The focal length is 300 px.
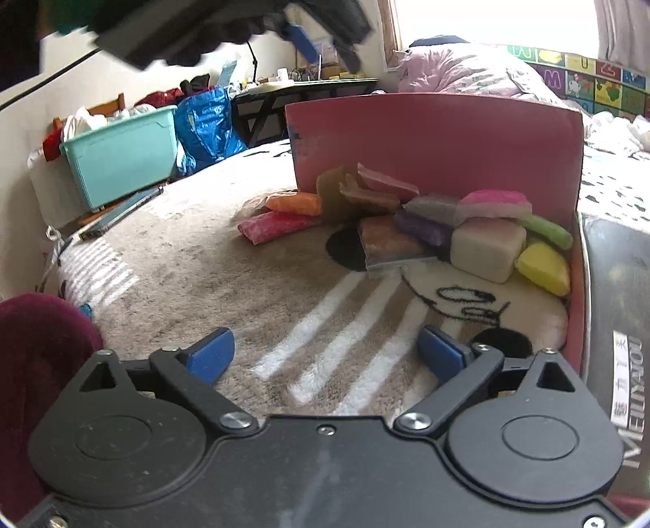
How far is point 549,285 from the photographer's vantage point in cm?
14.7

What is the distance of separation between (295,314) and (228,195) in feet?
0.905

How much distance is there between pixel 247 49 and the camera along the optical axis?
155.0 cm

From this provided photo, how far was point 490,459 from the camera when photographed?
0.134 ft

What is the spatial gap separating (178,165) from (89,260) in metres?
0.946

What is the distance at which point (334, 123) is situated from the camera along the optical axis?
0.263 m

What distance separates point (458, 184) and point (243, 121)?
73.09 inches

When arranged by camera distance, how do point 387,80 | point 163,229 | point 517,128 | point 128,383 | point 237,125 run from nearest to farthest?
point 128,383 → point 517,128 → point 163,229 → point 237,125 → point 387,80

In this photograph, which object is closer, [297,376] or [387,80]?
[297,376]

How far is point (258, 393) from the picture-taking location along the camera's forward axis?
0.130 metres

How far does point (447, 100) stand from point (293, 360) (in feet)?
0.691

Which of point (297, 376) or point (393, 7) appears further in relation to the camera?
point (393, 7)

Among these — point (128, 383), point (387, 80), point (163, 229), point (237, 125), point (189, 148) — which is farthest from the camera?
point (387, 80)

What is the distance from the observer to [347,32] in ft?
0.590

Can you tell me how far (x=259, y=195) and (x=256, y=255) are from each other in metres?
0.143

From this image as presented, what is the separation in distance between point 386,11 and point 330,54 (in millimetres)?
546

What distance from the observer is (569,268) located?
0.494 ft

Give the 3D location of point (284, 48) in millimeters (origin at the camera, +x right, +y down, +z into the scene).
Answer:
(-319, -1622, 1858)

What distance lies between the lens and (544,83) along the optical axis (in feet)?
3.580

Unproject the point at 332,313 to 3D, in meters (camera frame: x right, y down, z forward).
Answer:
(0.003, 0.029, 0.171)

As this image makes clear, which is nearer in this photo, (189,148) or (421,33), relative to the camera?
(189,148)

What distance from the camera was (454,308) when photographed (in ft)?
0.520

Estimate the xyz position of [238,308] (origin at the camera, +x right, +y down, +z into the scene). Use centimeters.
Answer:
(-5.6, 2.9, 18.5)
